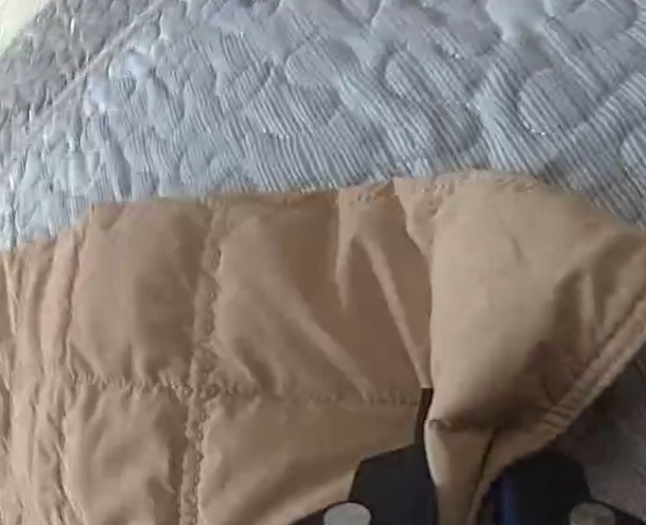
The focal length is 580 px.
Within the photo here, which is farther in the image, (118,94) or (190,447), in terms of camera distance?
(118,94)

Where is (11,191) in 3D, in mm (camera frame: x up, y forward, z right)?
(29, 224, -137)

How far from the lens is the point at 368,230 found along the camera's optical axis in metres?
0.12

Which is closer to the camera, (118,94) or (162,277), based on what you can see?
(162,277)

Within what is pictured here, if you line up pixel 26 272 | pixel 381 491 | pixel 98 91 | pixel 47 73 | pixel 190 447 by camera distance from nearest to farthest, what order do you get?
pixel 381 491 < pixel 190 447 < pixel 26 272 < pixel 98 91 < pixel 47 73

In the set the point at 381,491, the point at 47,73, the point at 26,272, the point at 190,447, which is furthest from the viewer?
the point at 47,73

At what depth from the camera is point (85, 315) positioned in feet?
0.47

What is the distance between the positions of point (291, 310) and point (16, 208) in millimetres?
156

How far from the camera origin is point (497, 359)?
0.09 m

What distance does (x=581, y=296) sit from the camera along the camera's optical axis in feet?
0.28

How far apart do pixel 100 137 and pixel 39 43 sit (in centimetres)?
13.6

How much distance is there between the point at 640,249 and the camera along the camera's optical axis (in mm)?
86

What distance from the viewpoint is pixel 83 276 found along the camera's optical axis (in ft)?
0.48

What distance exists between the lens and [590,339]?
86mm

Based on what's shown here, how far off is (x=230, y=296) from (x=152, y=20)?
135mm

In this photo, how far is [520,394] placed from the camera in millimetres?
87

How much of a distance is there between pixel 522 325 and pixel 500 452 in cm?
2.1

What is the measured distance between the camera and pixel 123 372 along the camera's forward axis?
0.429ft

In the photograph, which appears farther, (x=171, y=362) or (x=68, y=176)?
(x=68, y=176)

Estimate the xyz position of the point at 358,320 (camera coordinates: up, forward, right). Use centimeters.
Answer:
(-1.2, 11.9, 0.7)

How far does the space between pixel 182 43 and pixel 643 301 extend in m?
0.17

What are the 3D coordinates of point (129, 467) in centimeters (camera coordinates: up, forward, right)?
(-4.5, 12.2, -4.6)

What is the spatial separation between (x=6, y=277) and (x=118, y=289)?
6.9cm
